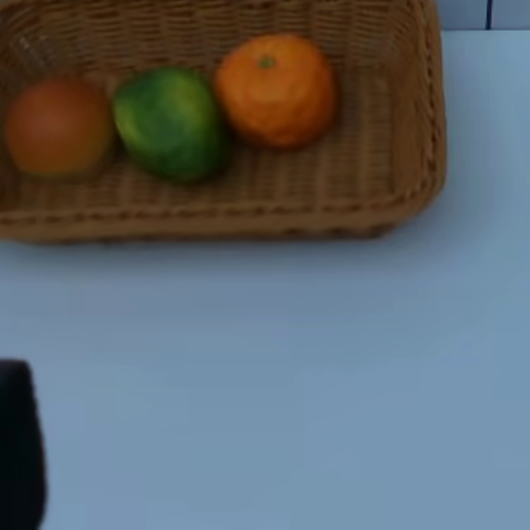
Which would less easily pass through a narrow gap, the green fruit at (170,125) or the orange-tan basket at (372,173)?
the orange-tan basket
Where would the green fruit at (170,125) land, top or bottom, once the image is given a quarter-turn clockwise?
top
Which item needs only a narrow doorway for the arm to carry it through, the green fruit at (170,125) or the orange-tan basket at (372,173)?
the green fruit
